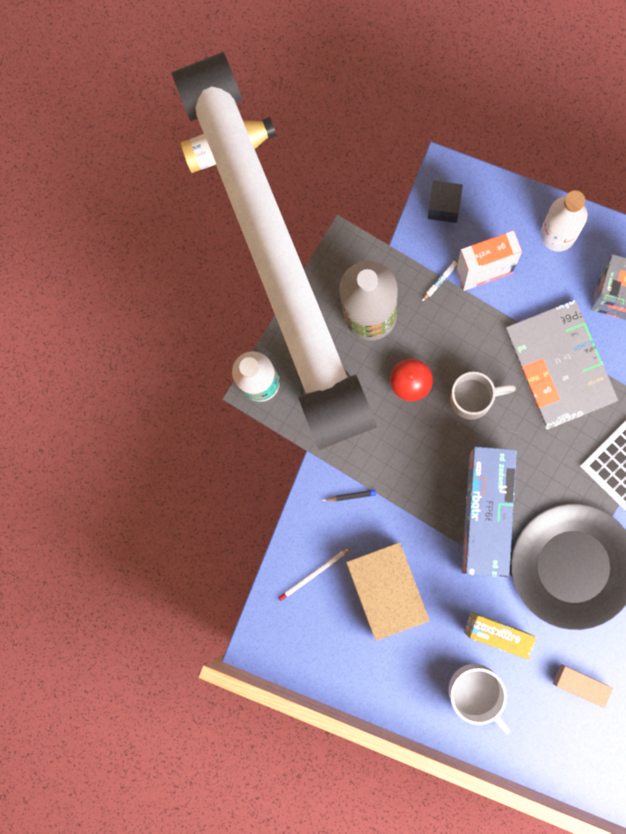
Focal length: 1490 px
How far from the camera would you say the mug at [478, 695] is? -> about 242 cm
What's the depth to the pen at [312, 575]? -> about 245 cm
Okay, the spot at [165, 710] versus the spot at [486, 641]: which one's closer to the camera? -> the spot at [486, 641]
